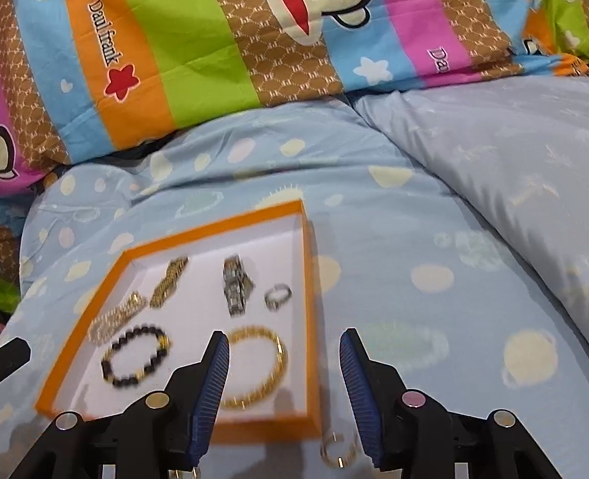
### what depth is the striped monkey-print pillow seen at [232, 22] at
about 421 millimeters

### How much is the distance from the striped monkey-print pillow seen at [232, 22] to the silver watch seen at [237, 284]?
about 434 millimeters

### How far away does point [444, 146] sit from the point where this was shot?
about 293 millimeters

